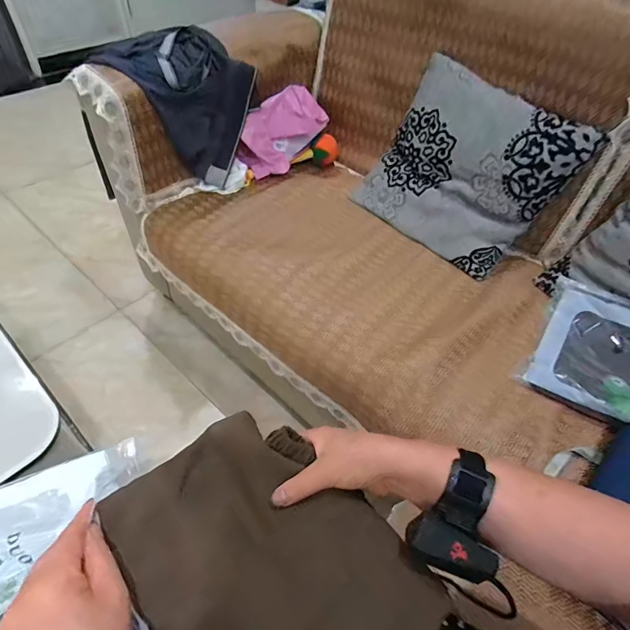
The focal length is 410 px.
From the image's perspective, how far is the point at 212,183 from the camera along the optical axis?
97.1cm

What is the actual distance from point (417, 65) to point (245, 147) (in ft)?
1.41

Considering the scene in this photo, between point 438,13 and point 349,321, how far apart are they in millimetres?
657

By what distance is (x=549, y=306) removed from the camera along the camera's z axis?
797 millimetres

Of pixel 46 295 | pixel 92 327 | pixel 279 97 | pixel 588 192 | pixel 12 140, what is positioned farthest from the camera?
pixel 12 140

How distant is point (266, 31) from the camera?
40.48 inches

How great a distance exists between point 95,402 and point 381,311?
0.78m

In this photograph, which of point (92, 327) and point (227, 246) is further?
point (92, 327)

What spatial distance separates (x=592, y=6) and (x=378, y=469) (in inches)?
32.81

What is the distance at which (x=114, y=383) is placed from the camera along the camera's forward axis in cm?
107.8

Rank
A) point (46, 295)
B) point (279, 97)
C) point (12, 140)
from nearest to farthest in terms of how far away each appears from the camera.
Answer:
point (279, 97)
point (46, 295)
point (12, 140)

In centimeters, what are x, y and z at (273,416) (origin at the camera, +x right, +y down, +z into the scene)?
(-10.8, 26.1, 106.1)

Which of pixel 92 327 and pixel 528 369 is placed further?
pixel 92 327

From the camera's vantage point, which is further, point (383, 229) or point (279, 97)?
point (279, 97)

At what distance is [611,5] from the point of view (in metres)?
0.67

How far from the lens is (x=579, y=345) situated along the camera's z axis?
0.72m

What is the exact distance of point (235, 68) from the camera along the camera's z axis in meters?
0.89

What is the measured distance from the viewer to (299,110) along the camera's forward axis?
96.3cm

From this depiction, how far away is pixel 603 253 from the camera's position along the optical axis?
29.82 inches

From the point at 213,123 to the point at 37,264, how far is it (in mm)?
878

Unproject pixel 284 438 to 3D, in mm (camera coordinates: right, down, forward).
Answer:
(-29, 117, 390)

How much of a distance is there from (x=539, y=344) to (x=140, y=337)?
3.239 feet

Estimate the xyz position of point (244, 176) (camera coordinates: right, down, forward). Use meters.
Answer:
(-0.171, -0.334, 0.993)
